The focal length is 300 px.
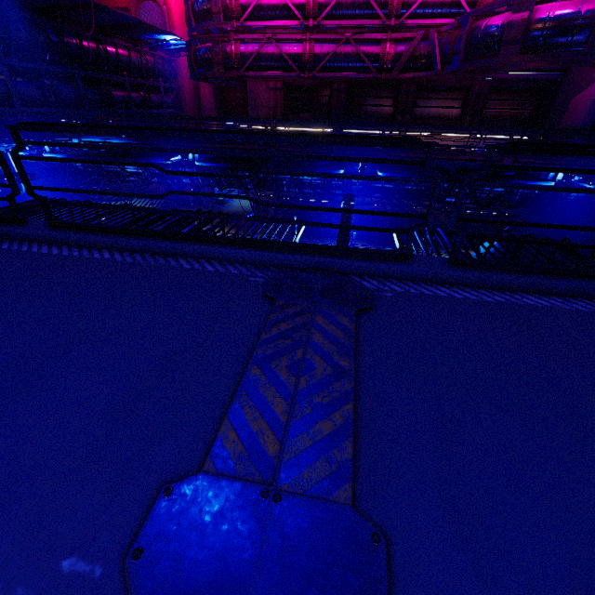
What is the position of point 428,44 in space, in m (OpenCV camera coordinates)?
(7.72, -14.98, 17.59)

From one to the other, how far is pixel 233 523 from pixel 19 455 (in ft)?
4.11

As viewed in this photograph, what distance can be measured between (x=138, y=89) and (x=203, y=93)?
8108 mm

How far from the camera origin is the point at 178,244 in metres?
3.76

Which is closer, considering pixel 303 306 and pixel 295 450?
pixel 295 450

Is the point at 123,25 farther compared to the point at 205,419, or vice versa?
the point at 123,25

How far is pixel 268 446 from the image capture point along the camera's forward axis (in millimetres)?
1646

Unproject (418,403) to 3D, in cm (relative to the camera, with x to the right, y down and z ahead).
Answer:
(80, 70, 195)

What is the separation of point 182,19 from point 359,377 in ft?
135

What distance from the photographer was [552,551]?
1303 mm

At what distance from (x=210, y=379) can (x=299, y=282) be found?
1.51 metres

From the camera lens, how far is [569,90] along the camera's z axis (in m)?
19.2

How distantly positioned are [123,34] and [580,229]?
3135cm

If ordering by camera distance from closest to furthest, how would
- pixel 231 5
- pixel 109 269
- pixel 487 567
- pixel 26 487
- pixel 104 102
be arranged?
1. pixel 487 567
2. pixel 26 487
3. pixel 109 269
4. pixel 231 5
5. pixel 104 102

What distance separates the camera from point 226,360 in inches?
88.4

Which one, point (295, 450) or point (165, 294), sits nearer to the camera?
point (295, 450)

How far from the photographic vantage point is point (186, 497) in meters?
1.42

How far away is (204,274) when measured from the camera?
3.39 metres

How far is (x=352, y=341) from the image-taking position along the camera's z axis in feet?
7.95

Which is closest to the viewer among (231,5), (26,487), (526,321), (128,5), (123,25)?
(26,487)

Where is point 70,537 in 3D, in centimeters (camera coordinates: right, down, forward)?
(-99, 105, 130)

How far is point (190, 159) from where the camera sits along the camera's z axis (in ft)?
43.9

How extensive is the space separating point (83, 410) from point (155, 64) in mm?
35358
